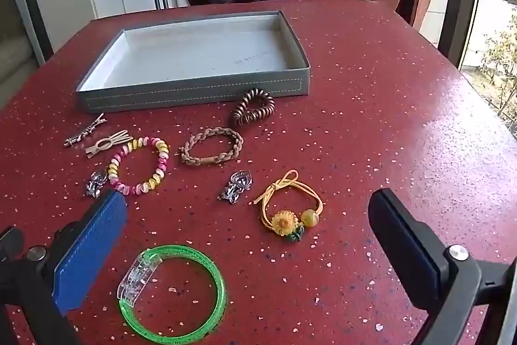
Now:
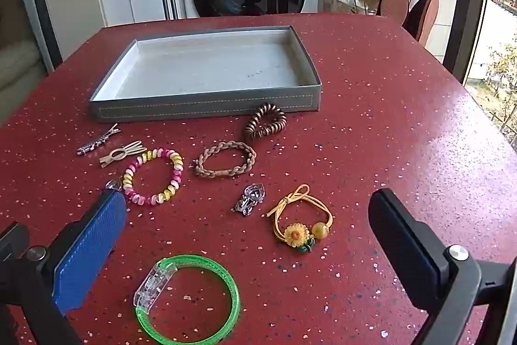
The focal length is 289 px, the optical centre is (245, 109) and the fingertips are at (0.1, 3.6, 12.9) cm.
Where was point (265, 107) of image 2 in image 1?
[253, 92]
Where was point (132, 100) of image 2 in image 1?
[118, 89]
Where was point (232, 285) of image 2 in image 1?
[218, 276]
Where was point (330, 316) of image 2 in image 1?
[321, 308]
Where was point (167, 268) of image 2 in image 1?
[151, 259]
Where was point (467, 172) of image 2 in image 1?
[463, 156]
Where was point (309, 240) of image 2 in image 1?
[297, 228]
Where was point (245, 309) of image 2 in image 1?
[231, 301]
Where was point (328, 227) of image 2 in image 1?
[318, 215]
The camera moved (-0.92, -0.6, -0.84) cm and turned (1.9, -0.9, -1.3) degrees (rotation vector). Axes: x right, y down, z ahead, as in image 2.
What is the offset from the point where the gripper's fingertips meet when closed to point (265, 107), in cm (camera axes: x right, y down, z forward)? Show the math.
In image 1: (253, 92)
Lens distortion: small
With the camera's turn undone = (253, 92) rotated by (-1.9, 0.9, 1.3) degrees = (258, 102)
Disparity in x = 258 - 265 = -7 px, too small to triangulate
Estimated depth: about 32.6 cm
Right of the camera = (x - centre x) * depth / focal length = (265 - 245) * 32.6 / 289 = 2.3 cm
Down from the camera = (y - centre y) * depth / focal length = (107 - 109) * 32.6 / 289 = -0.2 cm
From the fingertips = (right, down, depth) - fingertips = (2.3, -0.2, 32.6) - (0.1, 3.6, 12.9) = (2.2, -3.8, 19.7) cm
Would the fingertips close on that exact spot? no
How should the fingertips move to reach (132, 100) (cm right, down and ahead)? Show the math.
In image 1: (118, 89)
Lens distortion: small
With the camera's turn undone = (118, 89) rotated by (-1.9, 0.9, 1.3) degrees = (124, 96)
Disparity in x = 124 - 132 = -8 px, too small to triangulate
Estimated depth: about 32.8 cm
Right of the camera: about -13.7 cm
Down from the camera: about -1.1 cm
From the fingertips = (right, down, depth) - fingertips = (-13.7, -1.1, 32.8) - (0.1, 3.6, 12.9) = (-13.8, -4.7, 19.9) cm
Would the fingertips close on that exact spot? no
